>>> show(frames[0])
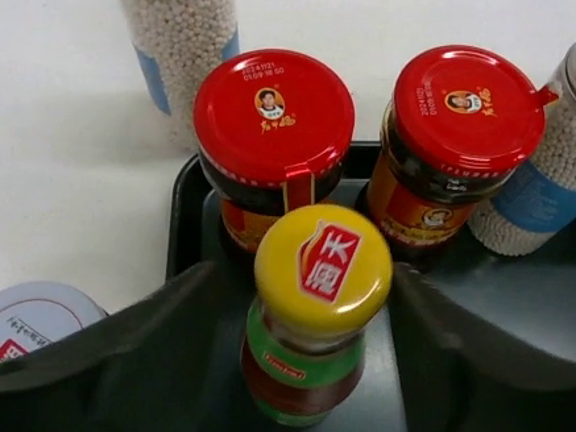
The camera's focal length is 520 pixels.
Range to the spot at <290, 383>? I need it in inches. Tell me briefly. Approximately 6.4 inches.
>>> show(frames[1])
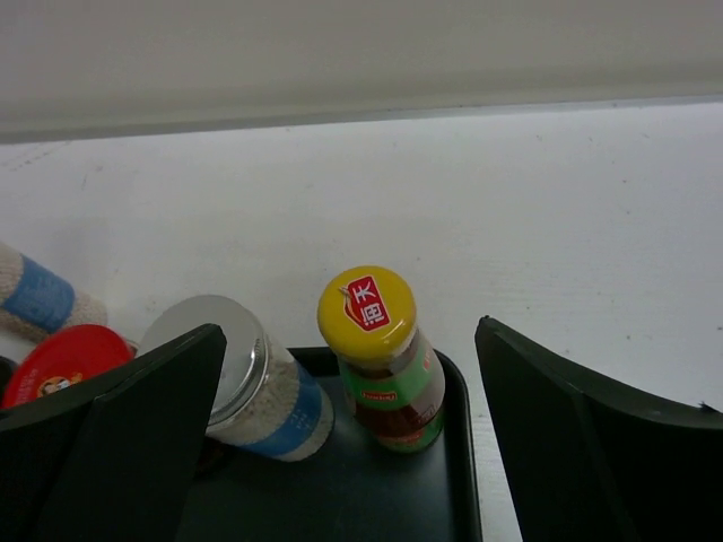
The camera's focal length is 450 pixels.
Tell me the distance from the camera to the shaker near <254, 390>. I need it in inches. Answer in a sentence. I'd estimate 7.5 inches.
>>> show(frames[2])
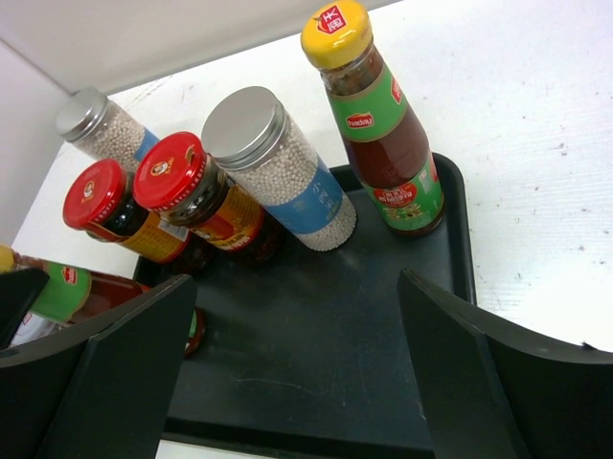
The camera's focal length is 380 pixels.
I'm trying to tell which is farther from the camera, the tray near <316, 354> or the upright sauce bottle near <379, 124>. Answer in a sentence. The farther one is the tray.
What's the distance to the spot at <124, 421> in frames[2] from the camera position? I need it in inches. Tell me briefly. 3.6 inches from the camera.
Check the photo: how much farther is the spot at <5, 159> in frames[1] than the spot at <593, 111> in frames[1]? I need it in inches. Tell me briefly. Close to 3.9 inches.
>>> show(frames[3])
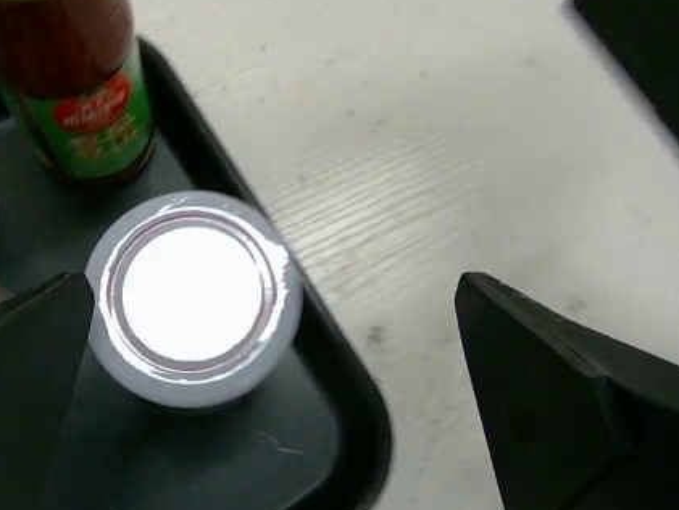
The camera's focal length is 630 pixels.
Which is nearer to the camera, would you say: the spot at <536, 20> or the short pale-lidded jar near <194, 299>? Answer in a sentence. Pretty sure it's the short pale-lidded jar near <194, 299>.
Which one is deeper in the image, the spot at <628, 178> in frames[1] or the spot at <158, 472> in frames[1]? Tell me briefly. The spot at <628, 178> in frames[1], by depth.
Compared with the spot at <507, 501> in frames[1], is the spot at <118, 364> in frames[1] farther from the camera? no
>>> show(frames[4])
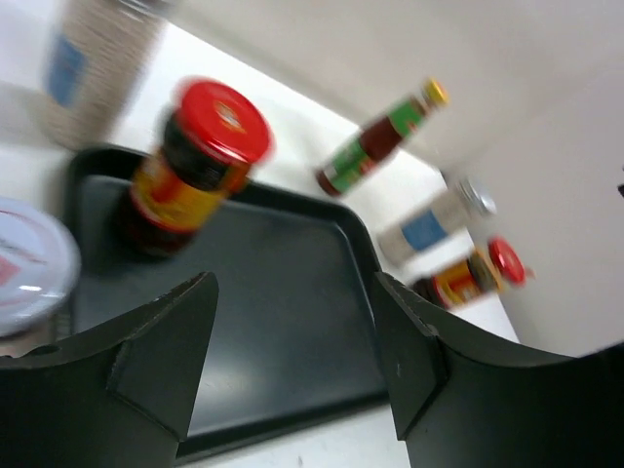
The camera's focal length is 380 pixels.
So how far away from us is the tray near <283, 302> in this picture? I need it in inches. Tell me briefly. Maybe 14.7 inches.
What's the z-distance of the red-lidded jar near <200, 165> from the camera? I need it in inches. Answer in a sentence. It's about 8.8 inches away.
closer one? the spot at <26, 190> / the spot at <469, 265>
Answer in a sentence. The spot at <26, 190> is the nearer one.
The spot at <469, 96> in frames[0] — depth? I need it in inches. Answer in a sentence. It's 8.5 inches away.
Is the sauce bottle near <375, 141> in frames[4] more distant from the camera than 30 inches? no
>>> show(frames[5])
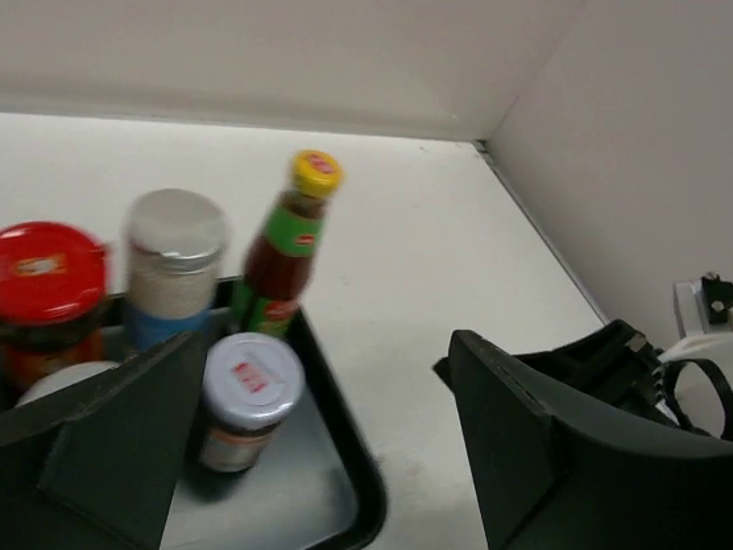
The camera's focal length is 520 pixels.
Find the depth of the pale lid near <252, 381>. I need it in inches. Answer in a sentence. The depth is 12.3 inches.
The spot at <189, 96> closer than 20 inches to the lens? no
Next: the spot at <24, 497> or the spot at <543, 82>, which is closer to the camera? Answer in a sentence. The spot at <24, 497> is closer to the camera.
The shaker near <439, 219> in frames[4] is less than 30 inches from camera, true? yes
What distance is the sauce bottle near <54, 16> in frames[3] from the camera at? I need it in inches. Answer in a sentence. The camera is 6.4 inches from the sauce bottle near <54, 16> in frames[3].
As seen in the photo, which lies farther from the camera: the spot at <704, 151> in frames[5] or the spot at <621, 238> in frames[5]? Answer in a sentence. The spot at <621, 238> in frames[5] is farther.
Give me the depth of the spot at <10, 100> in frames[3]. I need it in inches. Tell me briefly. Depth: 7.8 inches.
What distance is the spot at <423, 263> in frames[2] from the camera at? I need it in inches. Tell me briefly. Around 11.9 inches.
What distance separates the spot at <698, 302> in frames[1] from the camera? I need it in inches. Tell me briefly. Depth: 12.5 inches.
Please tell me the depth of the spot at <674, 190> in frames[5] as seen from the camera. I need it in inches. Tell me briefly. Depth: 25.3 inches.
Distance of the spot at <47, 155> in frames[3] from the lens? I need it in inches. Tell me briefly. Looks like 9.3 inches.
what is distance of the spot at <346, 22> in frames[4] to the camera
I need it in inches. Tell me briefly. Around 22.6 inches.
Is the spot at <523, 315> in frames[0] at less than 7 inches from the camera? no
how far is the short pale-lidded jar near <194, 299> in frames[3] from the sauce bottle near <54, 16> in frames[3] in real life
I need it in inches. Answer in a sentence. They're about 3.4 inches apart.
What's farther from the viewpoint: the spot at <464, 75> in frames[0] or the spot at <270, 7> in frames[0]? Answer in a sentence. That's the spot at <270, 7> in frames[0].
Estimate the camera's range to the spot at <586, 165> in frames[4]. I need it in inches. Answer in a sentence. The depth is 28.6 inches.
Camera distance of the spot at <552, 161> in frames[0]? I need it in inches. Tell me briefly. About 9.5 inches.
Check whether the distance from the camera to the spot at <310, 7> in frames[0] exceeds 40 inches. no
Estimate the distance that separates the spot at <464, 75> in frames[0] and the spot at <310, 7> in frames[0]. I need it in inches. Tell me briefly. 9.4 inches or so.
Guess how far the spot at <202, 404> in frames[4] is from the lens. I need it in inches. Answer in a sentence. It's roughly 10.8 inches from the lens.
